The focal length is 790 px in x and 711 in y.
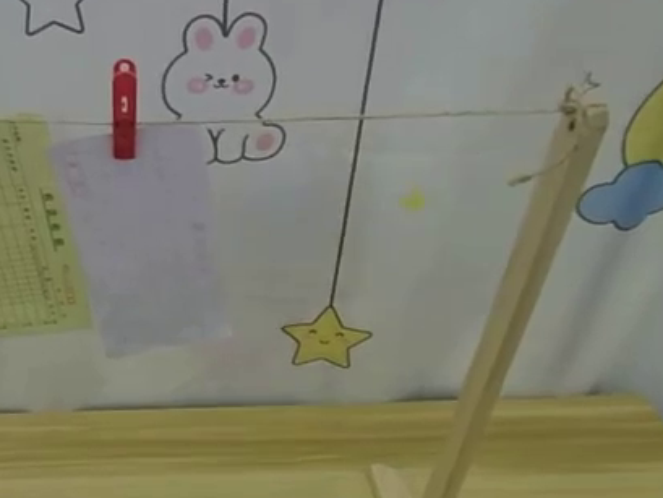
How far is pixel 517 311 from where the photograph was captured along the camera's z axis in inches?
21.43

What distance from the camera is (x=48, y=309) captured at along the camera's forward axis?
485mm

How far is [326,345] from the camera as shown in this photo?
84.7cm

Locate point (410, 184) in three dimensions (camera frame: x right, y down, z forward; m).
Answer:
(0.066, -0.062, 0.777)

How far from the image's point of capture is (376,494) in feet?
2.536

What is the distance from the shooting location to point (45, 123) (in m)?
0.417

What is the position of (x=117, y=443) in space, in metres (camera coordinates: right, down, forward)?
(-0.217, 0.224, 0.792)

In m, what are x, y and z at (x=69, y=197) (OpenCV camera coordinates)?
(-0.147, -0.035, 0.440)

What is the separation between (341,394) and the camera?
2.911 feet

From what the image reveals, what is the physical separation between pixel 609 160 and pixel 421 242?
0.558 feet

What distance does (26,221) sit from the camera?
17.71 inches

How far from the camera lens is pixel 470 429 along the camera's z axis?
0.604 meters

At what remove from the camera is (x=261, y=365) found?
853 millimetres
